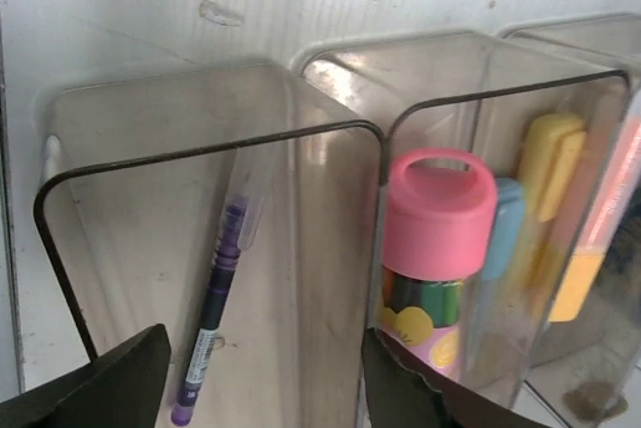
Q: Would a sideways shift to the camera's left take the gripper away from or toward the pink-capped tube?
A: away from
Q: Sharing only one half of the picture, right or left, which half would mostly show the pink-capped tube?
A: right
